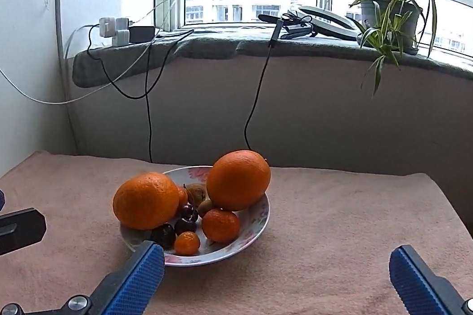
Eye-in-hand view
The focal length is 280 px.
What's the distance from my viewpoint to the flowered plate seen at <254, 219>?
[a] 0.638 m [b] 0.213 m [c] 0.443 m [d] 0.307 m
d
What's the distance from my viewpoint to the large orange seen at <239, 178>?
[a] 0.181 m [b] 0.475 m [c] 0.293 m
c
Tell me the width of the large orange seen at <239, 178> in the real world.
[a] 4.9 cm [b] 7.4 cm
b
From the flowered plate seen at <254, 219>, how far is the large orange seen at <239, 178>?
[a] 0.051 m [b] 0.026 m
a
